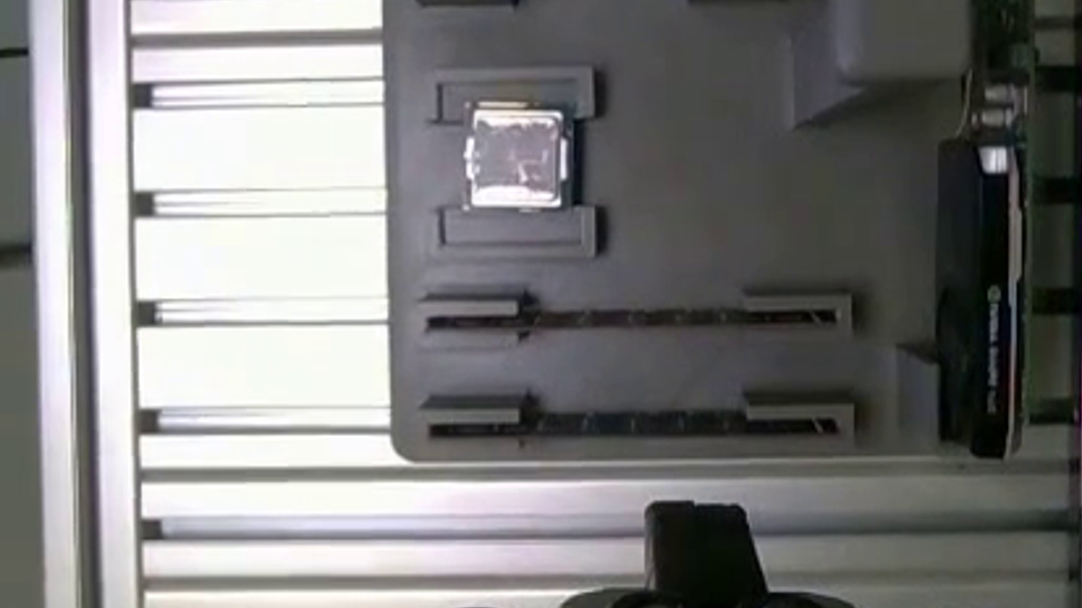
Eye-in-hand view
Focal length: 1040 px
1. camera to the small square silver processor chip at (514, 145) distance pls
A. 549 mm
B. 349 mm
B
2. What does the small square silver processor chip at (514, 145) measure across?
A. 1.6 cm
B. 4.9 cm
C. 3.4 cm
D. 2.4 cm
C
